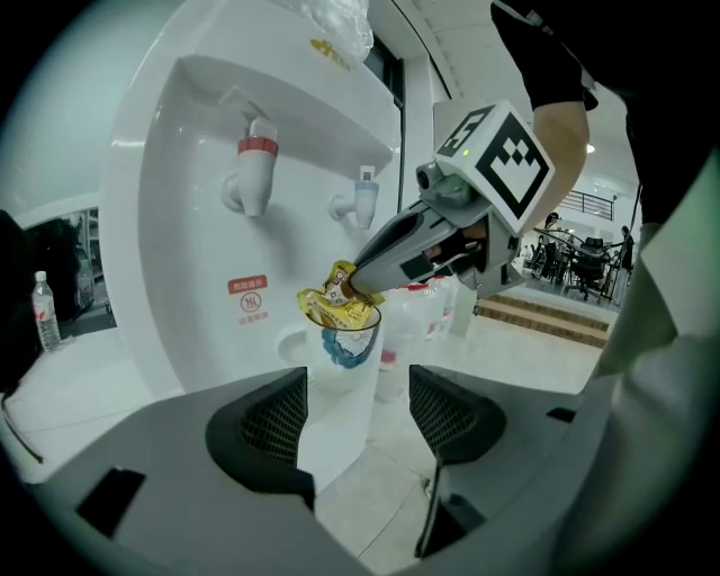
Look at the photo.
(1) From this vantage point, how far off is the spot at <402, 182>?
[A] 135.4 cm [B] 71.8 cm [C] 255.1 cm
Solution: A
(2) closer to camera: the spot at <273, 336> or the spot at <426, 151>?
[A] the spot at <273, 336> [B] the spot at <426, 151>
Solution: A
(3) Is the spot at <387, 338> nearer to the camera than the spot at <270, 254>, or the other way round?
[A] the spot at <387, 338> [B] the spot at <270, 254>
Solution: B
